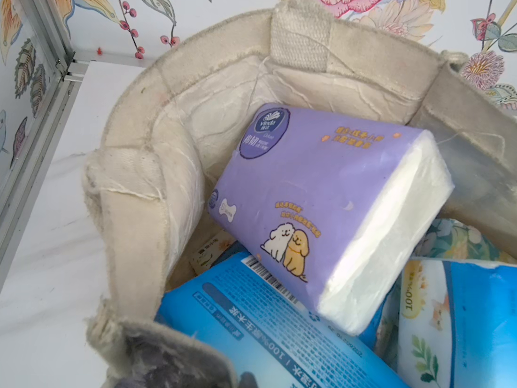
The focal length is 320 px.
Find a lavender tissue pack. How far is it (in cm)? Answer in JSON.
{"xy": [317, 193], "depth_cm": 17.3}
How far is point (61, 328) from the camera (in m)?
0.351
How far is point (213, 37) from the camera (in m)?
0.195
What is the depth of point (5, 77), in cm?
45.3
